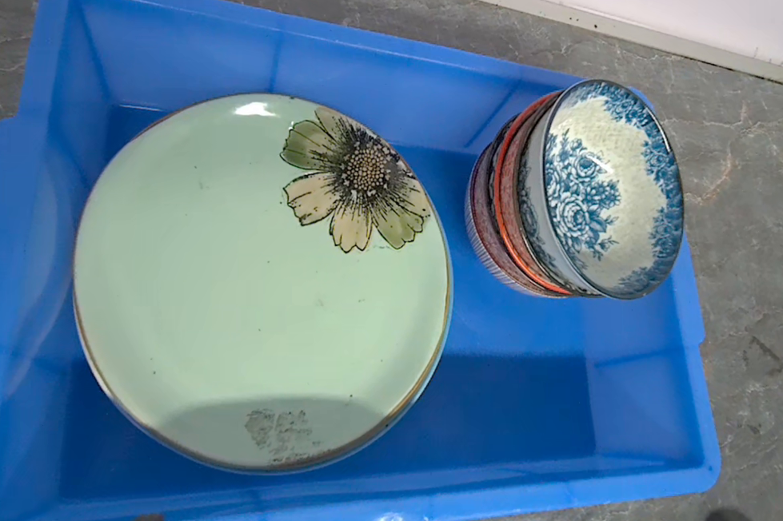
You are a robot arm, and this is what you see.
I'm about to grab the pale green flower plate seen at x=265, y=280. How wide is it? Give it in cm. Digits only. 19.9
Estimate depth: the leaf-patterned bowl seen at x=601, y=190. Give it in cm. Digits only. 35.8
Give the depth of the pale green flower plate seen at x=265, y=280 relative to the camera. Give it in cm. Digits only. 30.9
